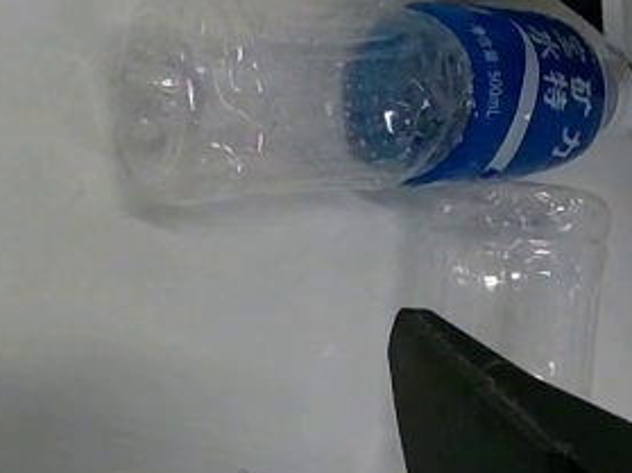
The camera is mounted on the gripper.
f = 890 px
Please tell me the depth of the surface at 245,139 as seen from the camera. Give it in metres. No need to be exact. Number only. 0.30
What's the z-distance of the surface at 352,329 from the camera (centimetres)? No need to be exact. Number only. 34
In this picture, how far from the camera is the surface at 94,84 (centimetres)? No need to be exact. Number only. 28
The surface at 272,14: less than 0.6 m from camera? Yes
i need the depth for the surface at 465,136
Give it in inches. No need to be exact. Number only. 11
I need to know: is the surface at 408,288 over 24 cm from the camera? Yes
